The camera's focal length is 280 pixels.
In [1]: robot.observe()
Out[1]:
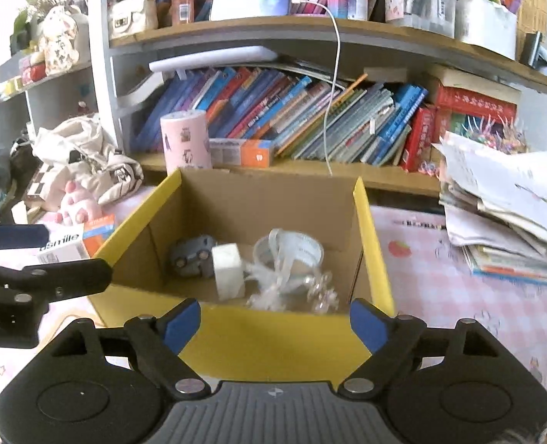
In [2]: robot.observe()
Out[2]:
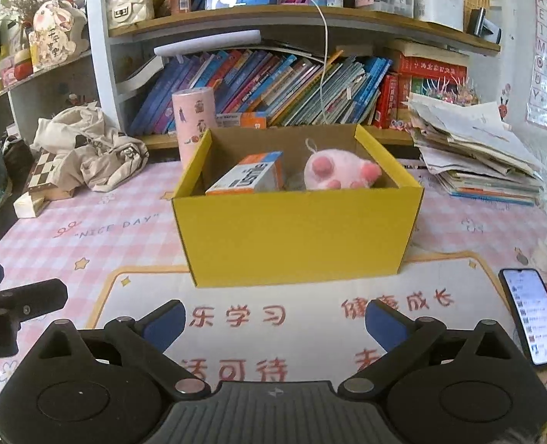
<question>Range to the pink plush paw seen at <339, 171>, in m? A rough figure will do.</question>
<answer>0.31</answer>
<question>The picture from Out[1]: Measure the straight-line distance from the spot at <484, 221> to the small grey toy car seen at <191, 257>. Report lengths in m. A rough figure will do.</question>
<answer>0.41</answer>
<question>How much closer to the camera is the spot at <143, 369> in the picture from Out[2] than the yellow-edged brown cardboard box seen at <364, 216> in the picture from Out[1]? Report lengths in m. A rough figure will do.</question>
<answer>0.22</answer>
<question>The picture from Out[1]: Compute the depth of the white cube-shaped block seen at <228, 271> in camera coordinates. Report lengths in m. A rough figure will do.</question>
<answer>0.30</answer>
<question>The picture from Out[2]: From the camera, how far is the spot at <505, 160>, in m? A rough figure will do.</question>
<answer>0.38</answer>
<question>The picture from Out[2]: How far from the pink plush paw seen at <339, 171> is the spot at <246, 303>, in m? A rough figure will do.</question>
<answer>0.18</answer>
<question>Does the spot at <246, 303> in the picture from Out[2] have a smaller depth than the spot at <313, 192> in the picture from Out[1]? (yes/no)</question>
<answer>Yes.</answer>
